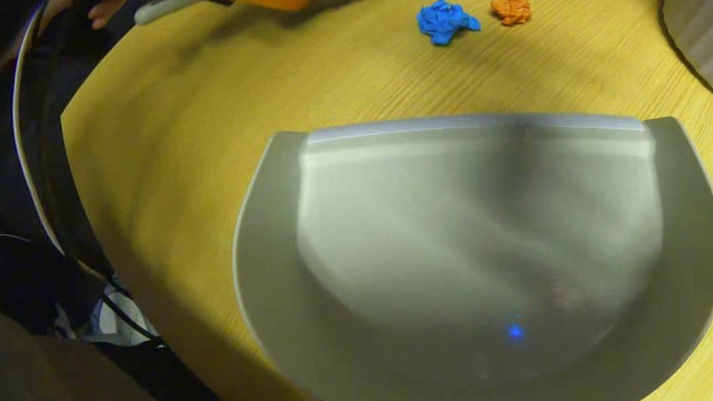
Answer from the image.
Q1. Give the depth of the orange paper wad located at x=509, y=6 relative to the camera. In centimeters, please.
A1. 22.6 centimeters from the camera.

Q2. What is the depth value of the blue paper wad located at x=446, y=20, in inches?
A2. 9.4 inches, roughly.

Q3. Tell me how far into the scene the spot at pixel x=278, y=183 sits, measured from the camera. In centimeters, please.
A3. Around 18.5 centimeters.

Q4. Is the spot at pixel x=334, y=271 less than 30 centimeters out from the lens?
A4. yes

